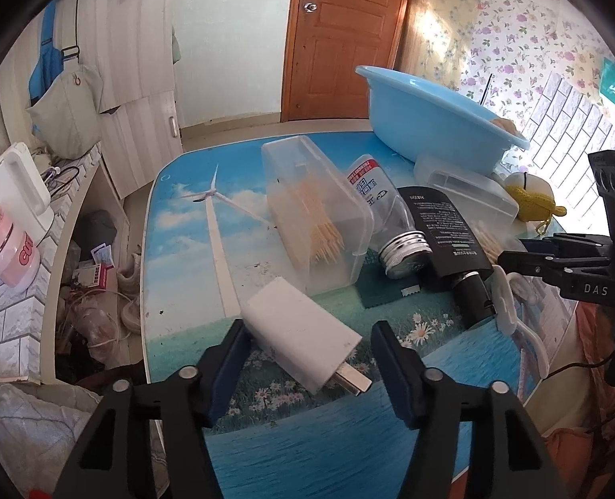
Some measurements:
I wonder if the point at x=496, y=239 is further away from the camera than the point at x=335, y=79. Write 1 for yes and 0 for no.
0

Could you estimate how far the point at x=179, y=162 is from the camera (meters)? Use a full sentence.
Relative to the camera, the point at x=179, y=162 sits at a depth of 0.24 metres.

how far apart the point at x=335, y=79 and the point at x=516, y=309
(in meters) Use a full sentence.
Between the point at x=335, y=79 and the point at x=516, y=309, the distance is 1.85 metres.

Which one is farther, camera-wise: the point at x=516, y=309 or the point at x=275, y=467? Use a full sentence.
Given the point at x=516, y=309 and the point at x=275, y=467, the farther one from the lens is the point at x=516, y=309.

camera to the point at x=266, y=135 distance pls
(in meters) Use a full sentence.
From where the picture was taken, the point at x=266, y=135 is about 1.44 metres away.

